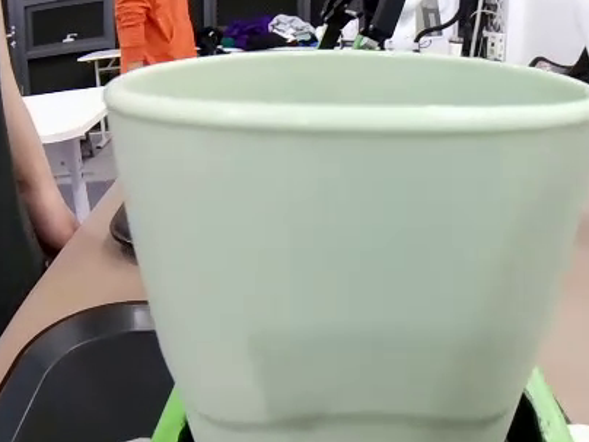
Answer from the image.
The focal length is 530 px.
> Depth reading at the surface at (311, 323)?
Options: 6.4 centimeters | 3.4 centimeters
6.4 centimeters
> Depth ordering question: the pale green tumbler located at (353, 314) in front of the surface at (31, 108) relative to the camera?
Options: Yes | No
Yes
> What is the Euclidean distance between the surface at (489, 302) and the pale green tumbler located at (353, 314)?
1.8 centimeters
